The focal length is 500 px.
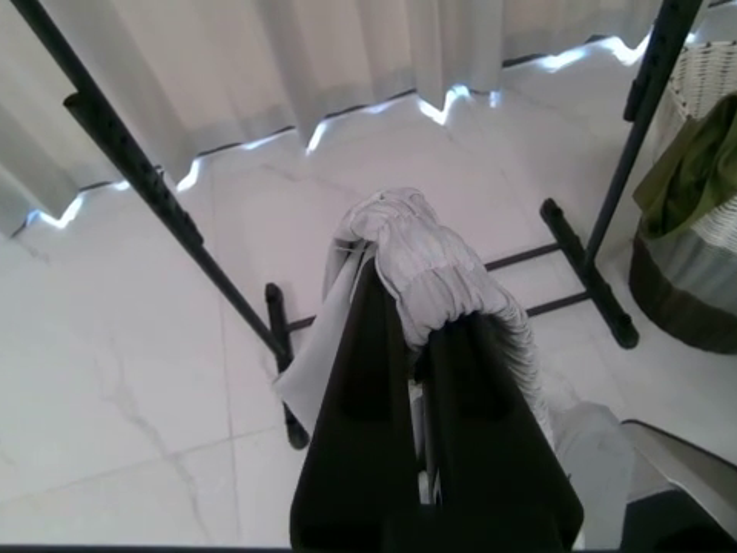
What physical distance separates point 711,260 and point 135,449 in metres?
1.182

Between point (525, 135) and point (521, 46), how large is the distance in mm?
312

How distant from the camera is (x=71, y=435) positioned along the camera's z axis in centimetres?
113.2

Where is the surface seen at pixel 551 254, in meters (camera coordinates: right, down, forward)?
(0.435, -0.053, 1.179)

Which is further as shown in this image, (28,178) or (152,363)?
(28,178)

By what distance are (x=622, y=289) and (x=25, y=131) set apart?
159.1 cm

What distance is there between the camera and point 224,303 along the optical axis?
1.257 metres

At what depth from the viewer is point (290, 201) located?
1.404 metres

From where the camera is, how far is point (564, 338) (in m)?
1.070

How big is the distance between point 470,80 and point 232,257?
2.833ft

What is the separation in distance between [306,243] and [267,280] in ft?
0.462

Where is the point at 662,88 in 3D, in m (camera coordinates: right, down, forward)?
(0.416, -0.266, 0.703)

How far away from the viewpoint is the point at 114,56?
1.197m

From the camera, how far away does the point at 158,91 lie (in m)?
1.341

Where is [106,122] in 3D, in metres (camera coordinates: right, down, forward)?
(-0.300, -0.177, 0.565)

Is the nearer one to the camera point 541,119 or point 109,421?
point 109,421

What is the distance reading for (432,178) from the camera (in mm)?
1368

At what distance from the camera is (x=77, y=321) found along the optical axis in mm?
1297

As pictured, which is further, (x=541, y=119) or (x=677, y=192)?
(x=541, y=119)

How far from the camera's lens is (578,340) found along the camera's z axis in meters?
1.064

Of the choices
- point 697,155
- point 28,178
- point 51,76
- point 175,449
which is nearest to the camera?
point 697,155

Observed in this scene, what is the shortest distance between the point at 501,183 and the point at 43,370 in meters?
1.270

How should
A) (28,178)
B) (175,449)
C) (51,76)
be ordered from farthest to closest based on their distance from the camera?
(28,178)
(51,76)
(175,449)
